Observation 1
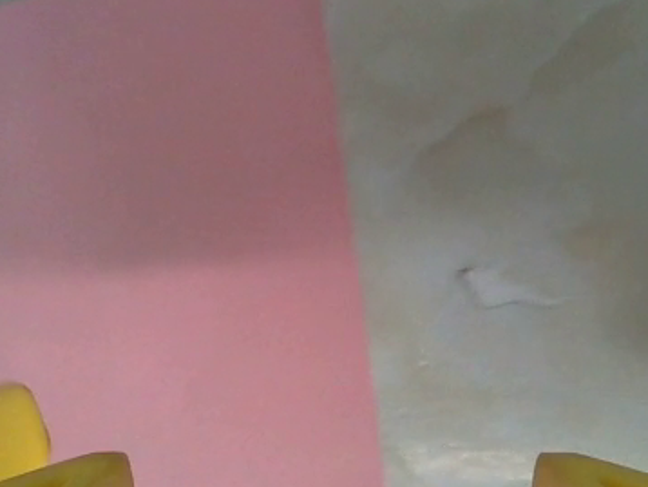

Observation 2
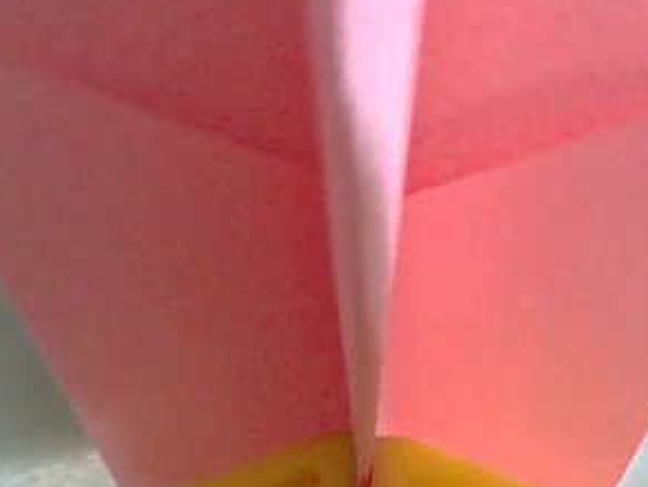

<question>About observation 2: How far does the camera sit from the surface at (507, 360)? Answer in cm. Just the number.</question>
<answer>12.2</answer>
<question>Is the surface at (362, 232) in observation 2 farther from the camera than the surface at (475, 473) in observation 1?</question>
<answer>No.</answer>
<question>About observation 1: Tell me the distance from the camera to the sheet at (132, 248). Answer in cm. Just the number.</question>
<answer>17.4</answer>
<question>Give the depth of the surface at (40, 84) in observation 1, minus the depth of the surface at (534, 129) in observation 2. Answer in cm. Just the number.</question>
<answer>6.6</answer>
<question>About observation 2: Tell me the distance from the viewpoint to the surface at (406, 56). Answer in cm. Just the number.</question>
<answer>10.7</answer>
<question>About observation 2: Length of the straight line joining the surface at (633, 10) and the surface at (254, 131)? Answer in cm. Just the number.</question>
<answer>5.1</answer>
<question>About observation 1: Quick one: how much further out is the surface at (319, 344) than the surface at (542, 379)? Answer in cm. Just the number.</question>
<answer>2.5</answer>
